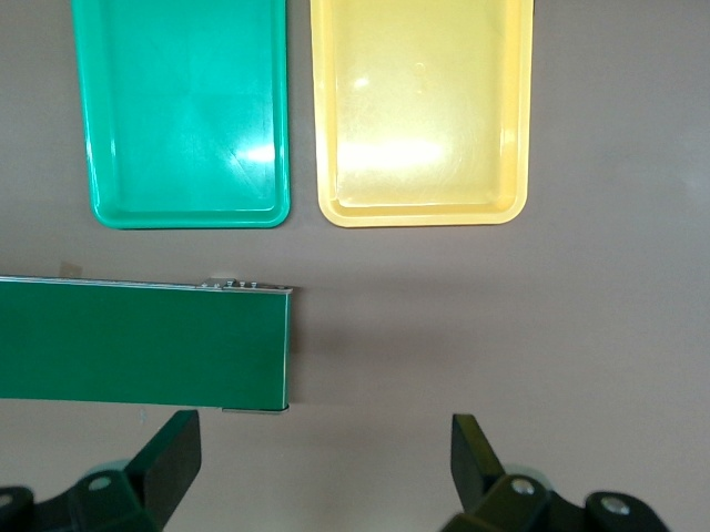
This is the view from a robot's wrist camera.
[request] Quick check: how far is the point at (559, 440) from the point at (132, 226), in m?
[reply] Approximately 0.660 m.
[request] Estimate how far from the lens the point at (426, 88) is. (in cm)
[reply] Approximately 54.6 cm.
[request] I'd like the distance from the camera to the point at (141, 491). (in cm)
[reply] Approximately 11.3 cm.
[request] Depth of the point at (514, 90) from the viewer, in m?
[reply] Approximately 0.534 m.
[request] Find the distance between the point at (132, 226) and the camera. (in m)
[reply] Approximately 0.548 m.
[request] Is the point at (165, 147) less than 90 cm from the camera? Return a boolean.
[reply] True
